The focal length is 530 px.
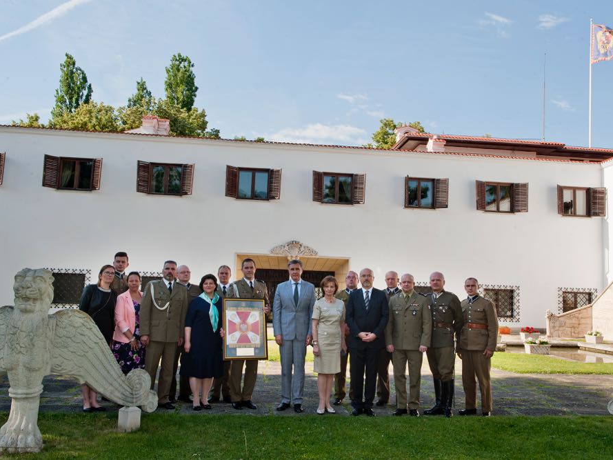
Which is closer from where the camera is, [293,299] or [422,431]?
[422,431]

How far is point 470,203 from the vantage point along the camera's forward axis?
19706mm

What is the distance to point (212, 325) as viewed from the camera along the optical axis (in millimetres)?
6618

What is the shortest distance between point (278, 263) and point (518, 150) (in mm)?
13007

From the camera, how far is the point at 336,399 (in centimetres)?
722

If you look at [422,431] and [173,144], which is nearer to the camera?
[422,431]

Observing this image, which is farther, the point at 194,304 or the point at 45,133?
the point at 45,133

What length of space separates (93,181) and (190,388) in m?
13.4

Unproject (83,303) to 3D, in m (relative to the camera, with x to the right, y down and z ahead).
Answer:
(-2.70, 0.89, 6.45)

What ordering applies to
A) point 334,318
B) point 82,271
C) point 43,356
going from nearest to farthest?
point 43,356
point 334,318
point 82,271

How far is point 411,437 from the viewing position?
5336 millimetres

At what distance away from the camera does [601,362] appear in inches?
511

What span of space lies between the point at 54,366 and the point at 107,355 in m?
0.50

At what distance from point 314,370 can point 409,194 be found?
1397 cm

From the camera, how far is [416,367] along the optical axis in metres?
6.53

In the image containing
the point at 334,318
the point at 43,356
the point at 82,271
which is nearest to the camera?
the point at 43,356

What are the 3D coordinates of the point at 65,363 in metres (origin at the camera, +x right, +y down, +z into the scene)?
(-2.29, 1.27, 5.06)

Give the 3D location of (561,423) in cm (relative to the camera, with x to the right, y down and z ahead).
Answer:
(290, 220, 601)

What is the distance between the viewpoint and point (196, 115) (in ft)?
117

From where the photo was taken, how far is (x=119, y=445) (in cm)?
484

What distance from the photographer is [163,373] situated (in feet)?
21.6

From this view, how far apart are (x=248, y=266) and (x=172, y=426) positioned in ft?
7.39

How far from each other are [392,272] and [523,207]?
14278 millimetres
